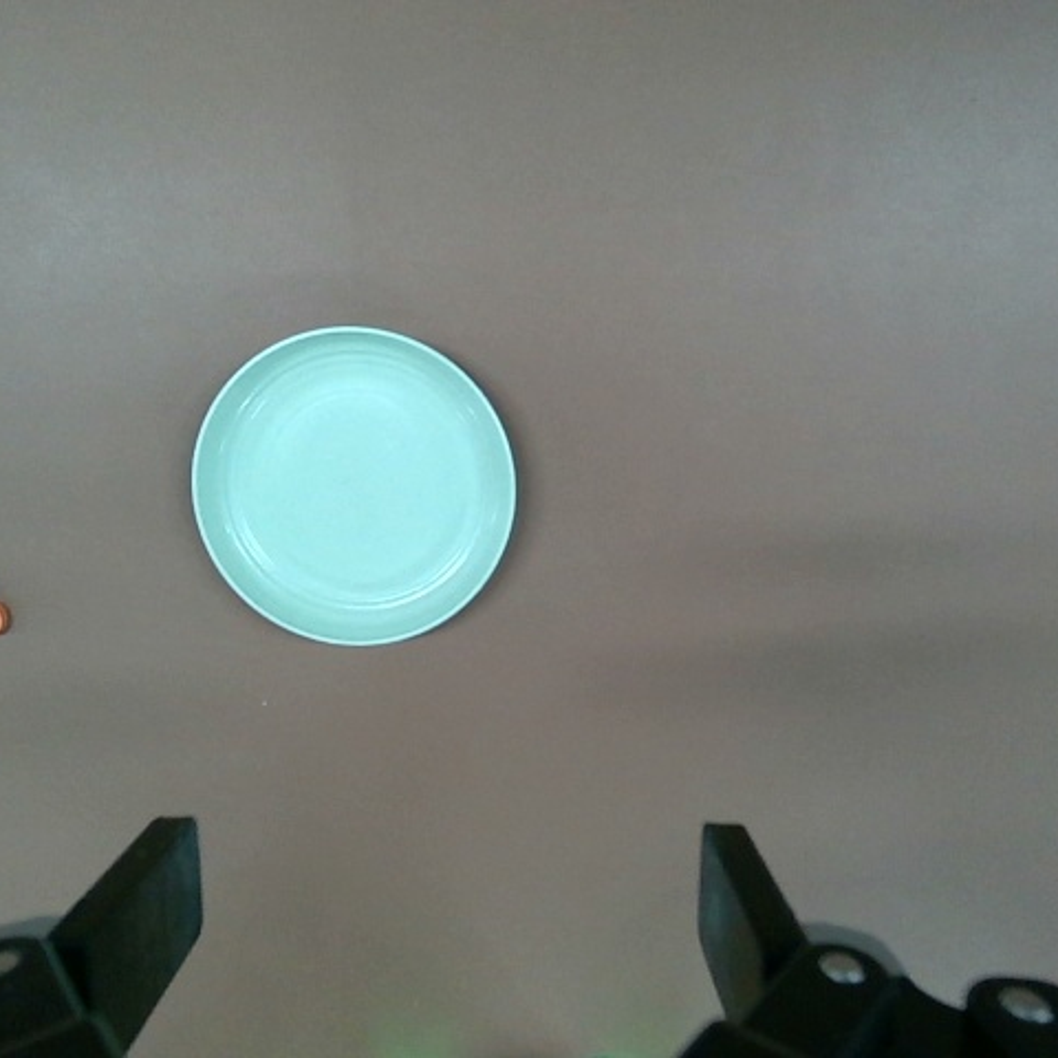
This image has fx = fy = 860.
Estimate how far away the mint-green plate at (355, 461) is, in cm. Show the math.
Physical span ≈ 19.9 cm
Opposite edges: (192, 486), (514, 486)
Span in pixels = 514 - 192 = 322 px
Distance = focal length * physical span / span in pixels = 860 * 19.9 / 322 = 53.1 cm
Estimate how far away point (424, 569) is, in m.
0.555
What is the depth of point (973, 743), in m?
0.592
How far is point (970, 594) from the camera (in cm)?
57.0
